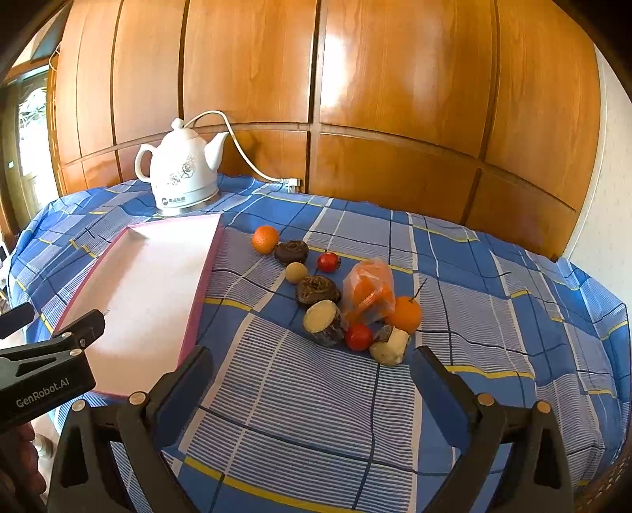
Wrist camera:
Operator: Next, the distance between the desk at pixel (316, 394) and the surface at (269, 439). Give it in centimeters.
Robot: 5
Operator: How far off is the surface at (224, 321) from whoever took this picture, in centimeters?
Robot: 23
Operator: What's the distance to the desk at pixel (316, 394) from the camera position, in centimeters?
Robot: 18
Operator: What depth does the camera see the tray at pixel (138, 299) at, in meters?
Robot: 0.24
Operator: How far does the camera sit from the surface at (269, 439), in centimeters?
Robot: 14
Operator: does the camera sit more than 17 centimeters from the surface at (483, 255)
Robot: Yes.
